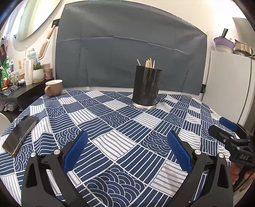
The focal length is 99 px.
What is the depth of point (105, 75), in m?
0.564
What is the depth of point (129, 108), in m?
0.379
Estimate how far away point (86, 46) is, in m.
0.467
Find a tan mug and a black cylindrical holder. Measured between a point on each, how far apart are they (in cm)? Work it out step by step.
Tan mug: at (53, 87), depth ≈ 36.9 cm
Black cylindrical holder: at (146, 86), depth ≈ 36.1 cm
Offset across the image ≈ 42.4 cm
Depth offset = 36.9 - 36.1 = 0.8 cm
Distance = √(offset across the image² + depth offset²) = √(42.4² + 0.8²) = 42.4 cm
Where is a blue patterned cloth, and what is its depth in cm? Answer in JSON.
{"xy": [111, 127], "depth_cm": 26.0}
